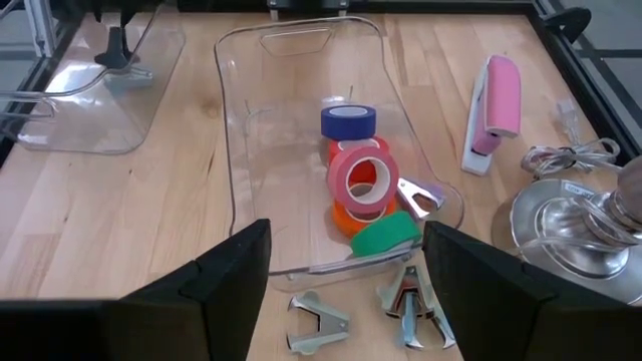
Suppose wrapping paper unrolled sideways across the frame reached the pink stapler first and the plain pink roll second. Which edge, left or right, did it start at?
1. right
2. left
1
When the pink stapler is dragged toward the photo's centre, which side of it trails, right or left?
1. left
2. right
2
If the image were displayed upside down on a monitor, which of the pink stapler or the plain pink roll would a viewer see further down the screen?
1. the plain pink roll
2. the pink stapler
2
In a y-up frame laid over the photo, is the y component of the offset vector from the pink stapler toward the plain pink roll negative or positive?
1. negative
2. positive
1
